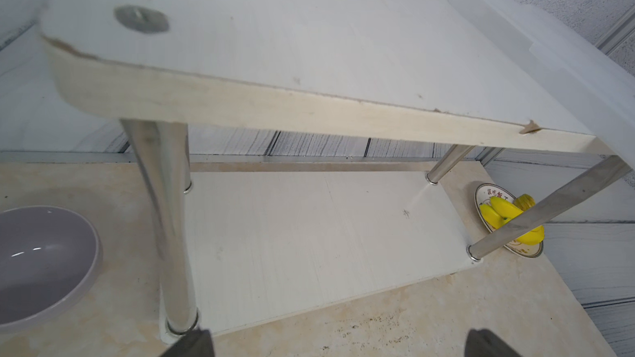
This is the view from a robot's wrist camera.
Based on this wrist cam shot, is the lilac bowl at pixel (x=14, y=266) left of where the TCP is now? True or false? -> True.
